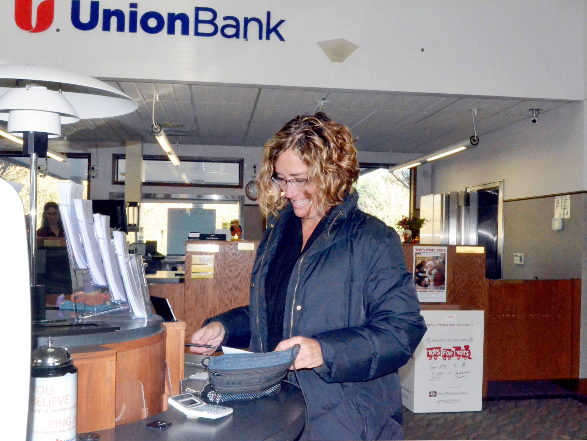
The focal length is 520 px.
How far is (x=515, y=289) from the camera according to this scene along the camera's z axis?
5437 millimetres

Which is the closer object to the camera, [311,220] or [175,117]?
[311,220]

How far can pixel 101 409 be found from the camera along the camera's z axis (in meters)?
1.05

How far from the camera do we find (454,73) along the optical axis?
5447mm

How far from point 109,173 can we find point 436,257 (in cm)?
669

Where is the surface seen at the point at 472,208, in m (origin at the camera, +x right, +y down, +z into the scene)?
(2.73, -0.19, 7.98)

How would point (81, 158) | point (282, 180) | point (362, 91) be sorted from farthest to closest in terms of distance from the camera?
1. point (81, 158)
2. point (362, 91)
3. point (282, 180)

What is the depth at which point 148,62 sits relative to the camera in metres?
5.14

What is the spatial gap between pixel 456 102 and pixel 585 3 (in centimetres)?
164

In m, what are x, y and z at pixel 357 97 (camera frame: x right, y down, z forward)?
(0.71, -1.36, 5.84)

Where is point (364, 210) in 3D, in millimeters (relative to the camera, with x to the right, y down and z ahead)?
(1397, -195, 10277)

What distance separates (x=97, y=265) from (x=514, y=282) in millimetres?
4947

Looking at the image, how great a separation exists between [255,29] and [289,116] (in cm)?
171

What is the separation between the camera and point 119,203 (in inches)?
222

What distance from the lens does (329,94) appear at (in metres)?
5.72

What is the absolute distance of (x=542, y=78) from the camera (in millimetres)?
5576

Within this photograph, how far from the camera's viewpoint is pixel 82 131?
8005 millimetres

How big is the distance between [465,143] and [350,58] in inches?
74.8

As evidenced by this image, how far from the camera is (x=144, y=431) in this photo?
1025mm

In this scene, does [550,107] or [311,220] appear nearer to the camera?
[311,220]

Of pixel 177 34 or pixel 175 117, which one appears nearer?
pixel 177 34

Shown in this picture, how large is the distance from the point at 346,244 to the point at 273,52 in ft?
13.8

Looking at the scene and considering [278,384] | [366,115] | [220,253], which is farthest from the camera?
[366,115]
